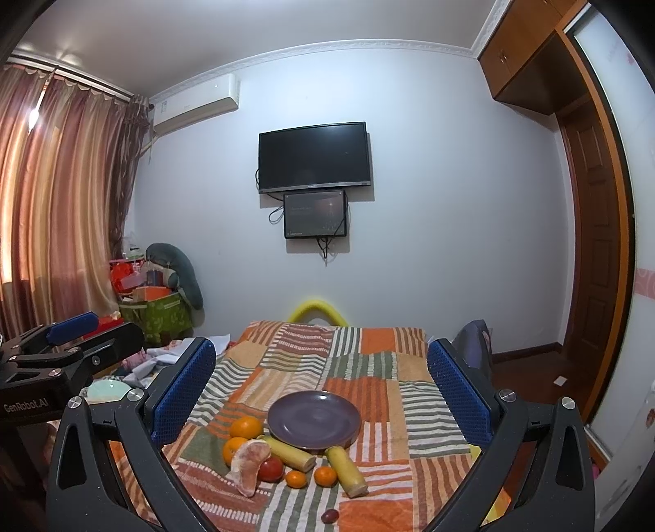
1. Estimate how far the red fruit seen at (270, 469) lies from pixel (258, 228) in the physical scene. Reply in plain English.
Around 1.55 meters, point to point.
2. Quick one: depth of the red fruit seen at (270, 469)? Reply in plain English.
Its depth is about 0.30 meters.
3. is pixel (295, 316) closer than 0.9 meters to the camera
no
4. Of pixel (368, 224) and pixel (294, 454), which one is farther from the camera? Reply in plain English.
Pixel (368, 224) is the more distant one.
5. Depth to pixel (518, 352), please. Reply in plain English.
I'd estimate 1.48 meters.
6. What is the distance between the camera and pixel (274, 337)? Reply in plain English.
0.86 meters or so.
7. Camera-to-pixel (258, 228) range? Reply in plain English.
Its depth is about 1.69 meters.
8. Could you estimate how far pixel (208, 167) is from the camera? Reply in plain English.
The camera is 1.70 meters from pixel (208, 167).
